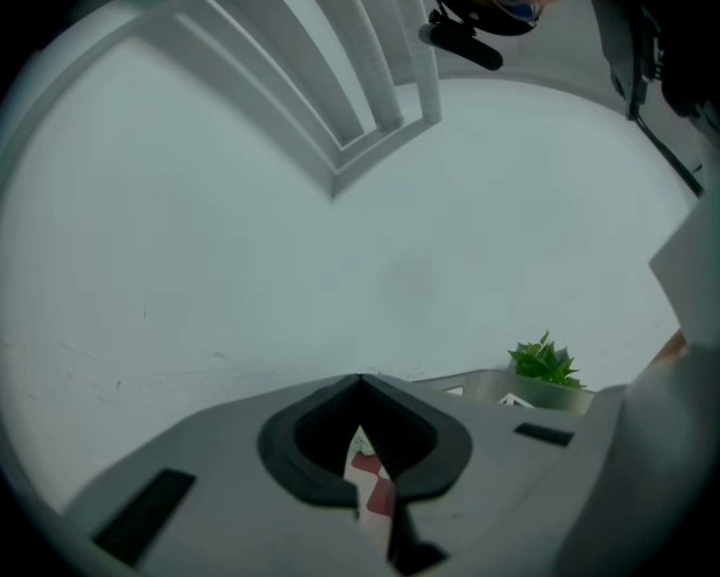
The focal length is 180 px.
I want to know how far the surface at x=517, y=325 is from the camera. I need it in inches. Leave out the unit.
16.9

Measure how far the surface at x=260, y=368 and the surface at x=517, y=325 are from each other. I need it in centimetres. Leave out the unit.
79.1

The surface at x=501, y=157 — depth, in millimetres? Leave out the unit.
491

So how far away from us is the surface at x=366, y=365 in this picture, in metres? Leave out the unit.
0.599

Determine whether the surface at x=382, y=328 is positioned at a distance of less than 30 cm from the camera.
no

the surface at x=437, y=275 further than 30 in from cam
no

